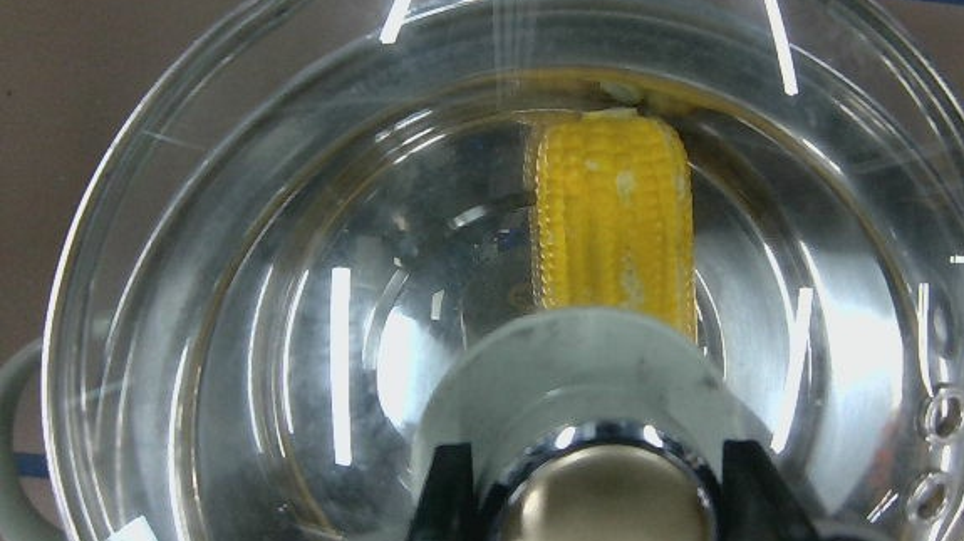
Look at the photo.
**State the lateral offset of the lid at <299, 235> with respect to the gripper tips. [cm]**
Looks like 7.5 centimeters to the left.

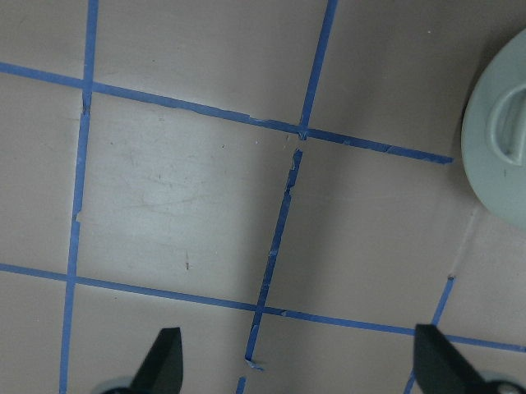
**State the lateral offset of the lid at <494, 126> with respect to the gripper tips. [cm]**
Looks like 19.4 centimeters to the right.

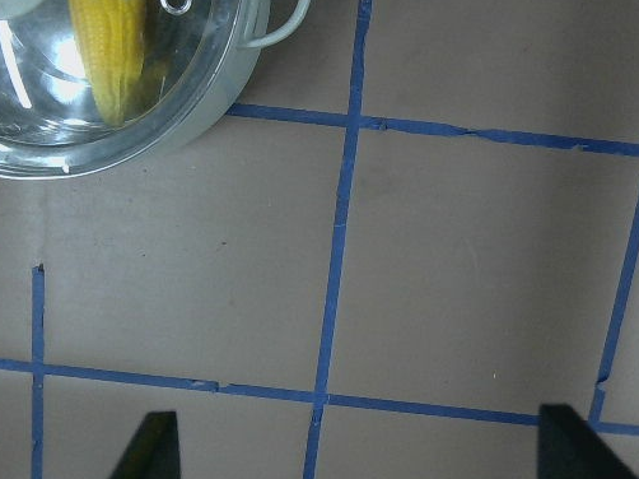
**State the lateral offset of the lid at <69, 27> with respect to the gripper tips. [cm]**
Looks like 15.0 centimeters to the left.

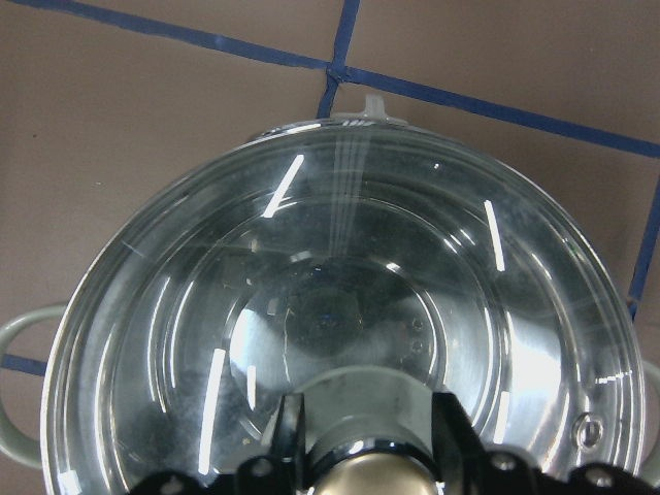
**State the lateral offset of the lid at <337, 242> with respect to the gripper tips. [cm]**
Looks like 0.9 centimeters to the left.

